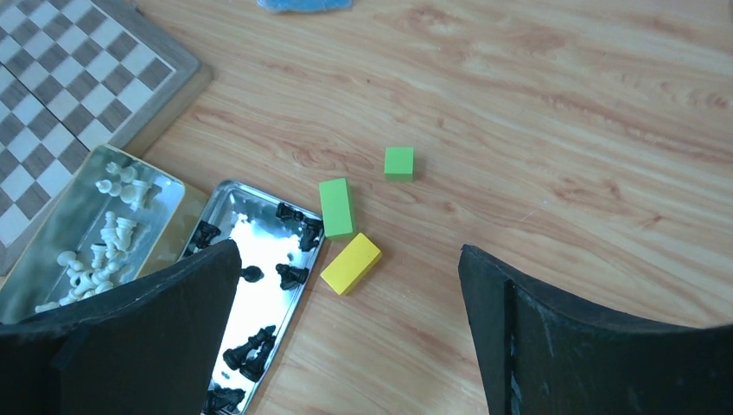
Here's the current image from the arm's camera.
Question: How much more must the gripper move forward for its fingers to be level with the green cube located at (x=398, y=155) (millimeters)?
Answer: 162 mm.

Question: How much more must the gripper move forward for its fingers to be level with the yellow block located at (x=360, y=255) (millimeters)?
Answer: 84 mm.

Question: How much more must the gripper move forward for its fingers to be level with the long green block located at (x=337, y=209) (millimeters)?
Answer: 122 mm.

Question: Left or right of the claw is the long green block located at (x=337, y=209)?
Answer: Left.

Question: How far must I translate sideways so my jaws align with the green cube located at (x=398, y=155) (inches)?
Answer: 1.4 in to the right.

